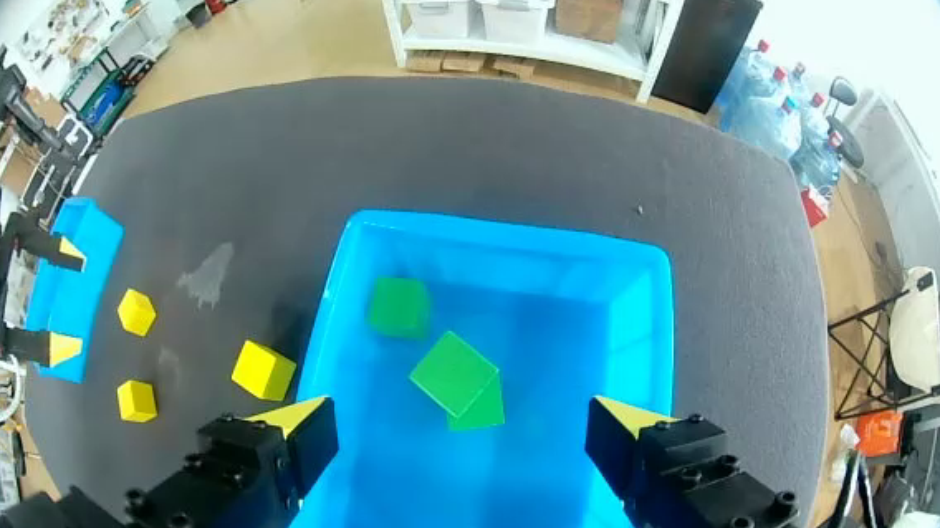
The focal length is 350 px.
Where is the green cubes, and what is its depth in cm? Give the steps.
Position in the image: (455, 371)
Edges: (440, 407), (491, 363)
Size in pixels = √((491 - 440)² + (407 - 363)²) = 67 px
Physical size ≈ 3.0 cm
Depth = focal length · physical size / size in pixels = 350 · 3.0 / 67 = 15.7 cm
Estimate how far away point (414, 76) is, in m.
0.320
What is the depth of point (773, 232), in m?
0.236
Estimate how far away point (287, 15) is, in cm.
182.1
